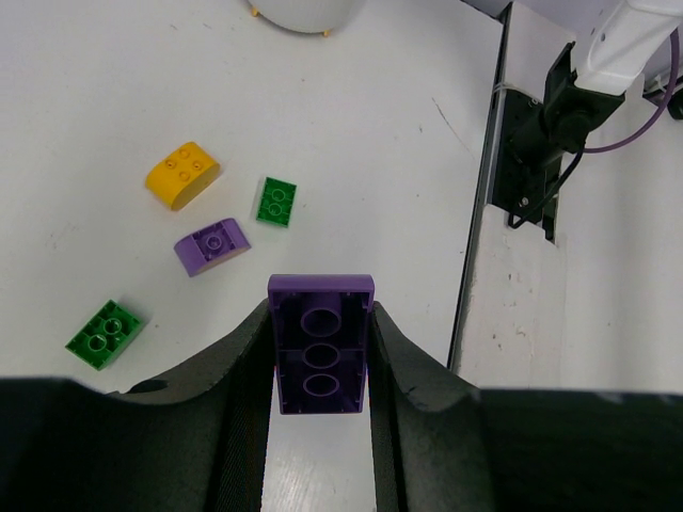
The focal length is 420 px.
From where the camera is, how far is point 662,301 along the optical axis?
57.2cm

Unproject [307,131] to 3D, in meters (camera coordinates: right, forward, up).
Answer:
(-0.036, 0.469, 0.143)

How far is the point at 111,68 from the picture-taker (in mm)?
418

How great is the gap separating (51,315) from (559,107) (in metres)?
0.53

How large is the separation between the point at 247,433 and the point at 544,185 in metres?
0.56

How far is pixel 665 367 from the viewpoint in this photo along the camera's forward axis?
1.757ft

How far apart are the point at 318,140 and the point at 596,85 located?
288 mm

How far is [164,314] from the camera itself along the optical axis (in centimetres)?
36.3

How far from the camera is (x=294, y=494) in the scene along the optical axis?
1.156 feet

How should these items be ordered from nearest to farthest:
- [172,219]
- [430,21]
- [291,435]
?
[291,435] < [172,219] < [430,21]

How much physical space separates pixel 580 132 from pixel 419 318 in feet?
0.87

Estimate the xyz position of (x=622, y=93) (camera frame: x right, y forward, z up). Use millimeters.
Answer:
(285, 416, 167)

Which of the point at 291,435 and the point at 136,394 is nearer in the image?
the point at 136,394

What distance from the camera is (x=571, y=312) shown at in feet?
1.71

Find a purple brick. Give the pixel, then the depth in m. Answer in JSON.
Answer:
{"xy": [320, 357], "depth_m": 0.145}

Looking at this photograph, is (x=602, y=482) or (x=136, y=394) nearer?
(x=602, y=482)

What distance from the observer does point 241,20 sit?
488mm

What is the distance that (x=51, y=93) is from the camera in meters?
0.39
